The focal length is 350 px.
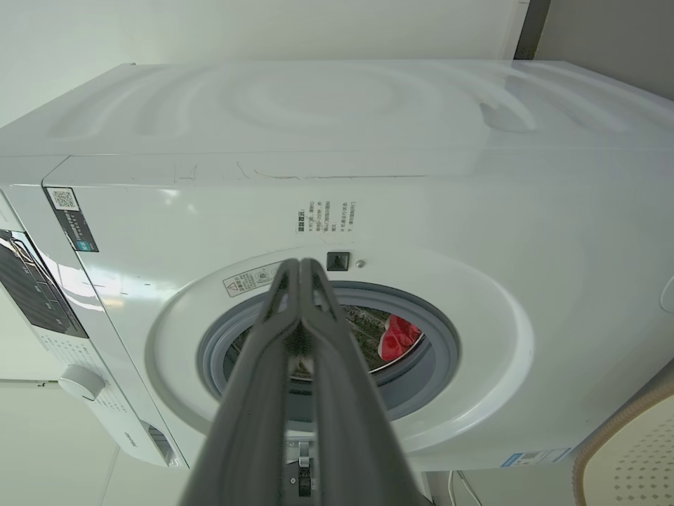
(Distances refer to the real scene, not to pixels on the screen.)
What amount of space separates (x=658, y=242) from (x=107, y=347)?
0.581 meters

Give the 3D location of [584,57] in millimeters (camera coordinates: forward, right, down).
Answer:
(655, 444, -352)

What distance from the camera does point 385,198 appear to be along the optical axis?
28.3 centimetres

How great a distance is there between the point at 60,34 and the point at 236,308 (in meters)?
0.702

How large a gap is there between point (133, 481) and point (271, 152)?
131.7cm

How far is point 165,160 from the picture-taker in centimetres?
27.8

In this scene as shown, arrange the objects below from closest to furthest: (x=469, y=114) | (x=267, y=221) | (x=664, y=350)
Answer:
(x=267, y=221) < (x=469, y=114) < (x=664, y=350)

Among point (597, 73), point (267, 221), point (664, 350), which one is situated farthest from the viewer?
point (597, 73)

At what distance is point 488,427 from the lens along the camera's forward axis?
565mm

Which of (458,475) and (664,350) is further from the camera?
(458,475)

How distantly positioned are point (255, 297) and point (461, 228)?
215 mm

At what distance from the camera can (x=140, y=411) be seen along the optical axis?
483 millimetres

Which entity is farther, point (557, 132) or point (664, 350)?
point (664, 350)

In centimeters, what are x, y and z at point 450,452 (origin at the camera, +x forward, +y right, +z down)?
(62.1, 19.4, 34.4)

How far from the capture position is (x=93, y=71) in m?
0.660

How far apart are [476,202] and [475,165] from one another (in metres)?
0.029

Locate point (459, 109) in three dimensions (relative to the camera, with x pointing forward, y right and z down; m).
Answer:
(0.419, 0.141, -0.167)

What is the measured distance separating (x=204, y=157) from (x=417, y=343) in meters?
0.438

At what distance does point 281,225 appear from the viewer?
290 millimetres

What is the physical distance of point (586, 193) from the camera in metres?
0.301

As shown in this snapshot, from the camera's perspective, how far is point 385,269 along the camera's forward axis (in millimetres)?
358

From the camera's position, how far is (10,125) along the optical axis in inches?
12.61

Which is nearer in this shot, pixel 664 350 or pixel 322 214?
pixel 322 214
